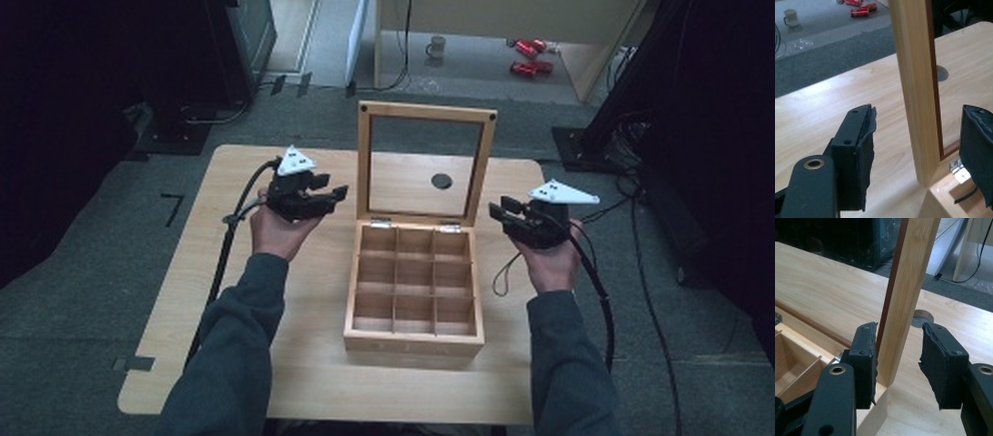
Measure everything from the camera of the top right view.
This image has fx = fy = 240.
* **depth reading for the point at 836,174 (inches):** 2.9
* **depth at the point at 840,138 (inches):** 3.1
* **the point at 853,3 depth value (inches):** 83.1
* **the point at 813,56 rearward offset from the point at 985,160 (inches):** 58.8
